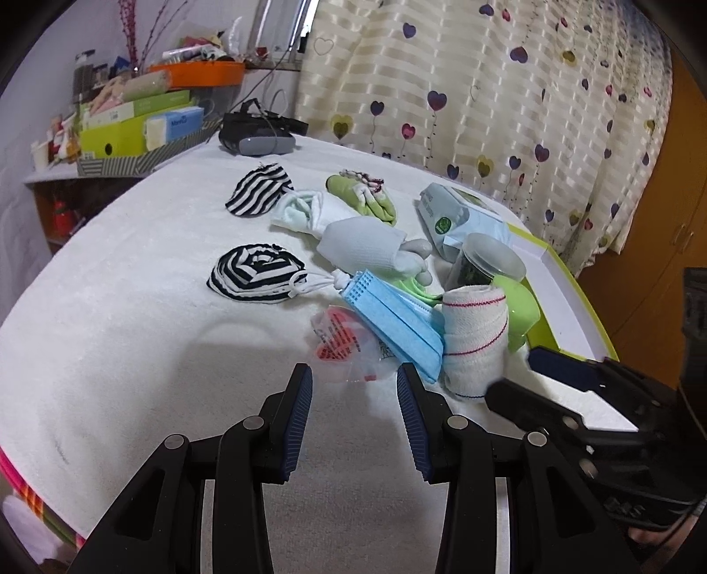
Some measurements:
I'm trying to figure out how much farther back point [379, 95] is than point [434, 437]. Any idea (cm)? -> Just about 51.1 cm.
Point [407, 95] or point [423, 444], farther from camera? -> Point [407, 95].
Estimate the camera's range to point [160, 178]. (Unit: cm) -> 30.5 cm.
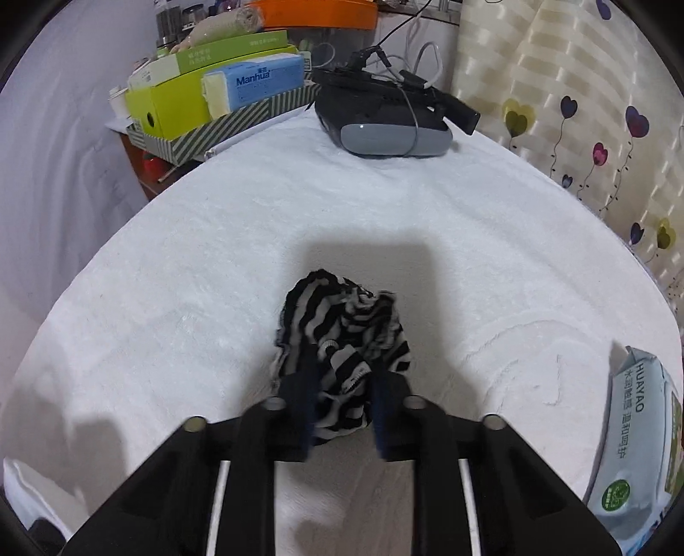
I'm trying to figure out how much farther back point [505, 159] is than point [390, 310]. Any idea (cm)? -> Just about 16.6 cm.
Point [228, 427] or point [243, 276], farther from camera? -> Point [243, 276].
Estimate the camera's range to point [167, 327]. (Unit: cm) -> 13.1 cm.
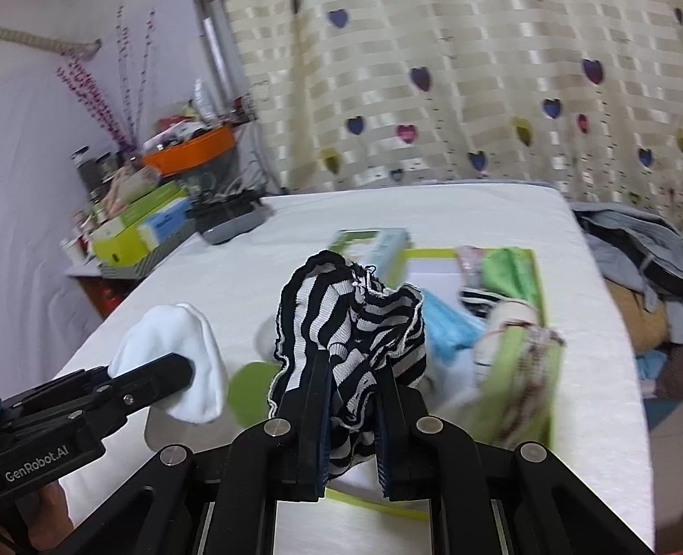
I'm trying to figure out how much farther back point [71, 147] is than point [248, 38]. Any idea (cm)? -> Just about 28.8 cm.
Point [422, 540] or point [612, 121], farther from camera? -> Point [612, 121].
Estimate the camera's range to point [328, 385]. (Unit: cm) -> 9.7 cm.
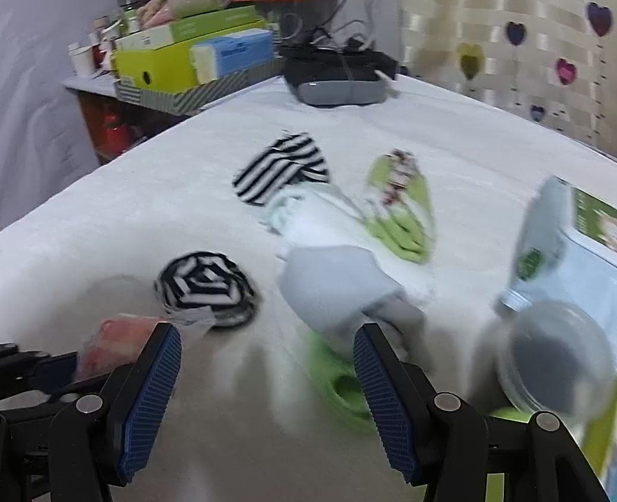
Point [35, 359] or point [312, 435], farther from camera? -> Point [312, 435].
Estimate the camera's range to point [89, 153]. (Unit: cm) -> 101.8 cm.
